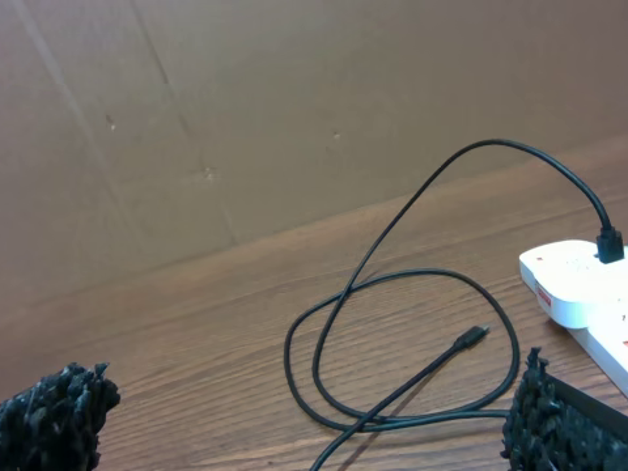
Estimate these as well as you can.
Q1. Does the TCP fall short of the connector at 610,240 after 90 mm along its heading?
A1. yes

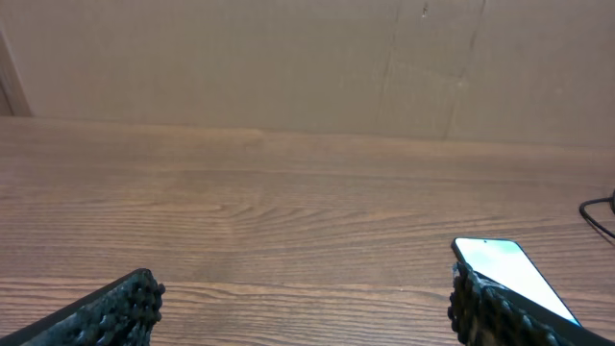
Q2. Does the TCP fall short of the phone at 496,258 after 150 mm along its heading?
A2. yes

